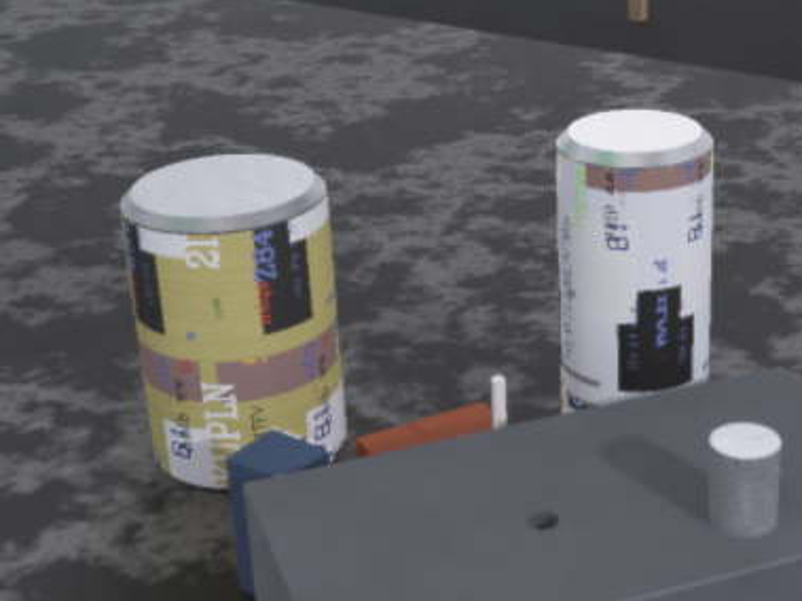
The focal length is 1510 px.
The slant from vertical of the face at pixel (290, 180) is 90 deg.
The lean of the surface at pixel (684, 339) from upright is 0 deg.
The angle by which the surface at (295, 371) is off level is 90 deg.
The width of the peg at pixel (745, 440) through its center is 0.019 m.
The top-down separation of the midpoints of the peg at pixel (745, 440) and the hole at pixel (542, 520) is 0.056 m.
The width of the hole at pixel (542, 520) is 0.009 m.
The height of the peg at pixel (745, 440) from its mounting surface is 0.025 m.
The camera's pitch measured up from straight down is 66 deg.
